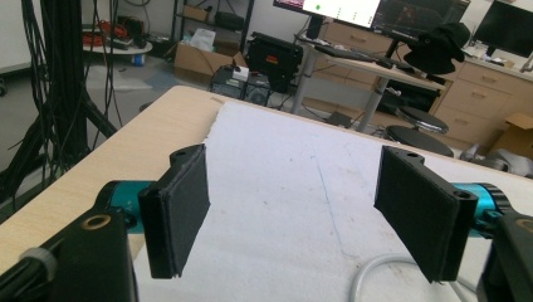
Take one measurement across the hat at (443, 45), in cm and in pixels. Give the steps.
Real span ≈ 32.5 cm
Endpoints: (420, 69), (463, 25)
Apparent span = √((463 - 420)² + (69 - 25)²) = 62 px
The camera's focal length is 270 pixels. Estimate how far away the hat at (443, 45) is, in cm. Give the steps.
Distance from the camera = focal length × real span / apparent span = 270 × 32.5 / 62 = 141.5 cm
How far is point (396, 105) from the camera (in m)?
2.558
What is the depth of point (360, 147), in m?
0.404
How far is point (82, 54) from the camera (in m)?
0.980
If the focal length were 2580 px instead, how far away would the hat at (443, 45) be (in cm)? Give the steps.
Distance from the camera = focal length × real span / apparent span = 2580 × 32.5 / 62 = 1352.4 cm
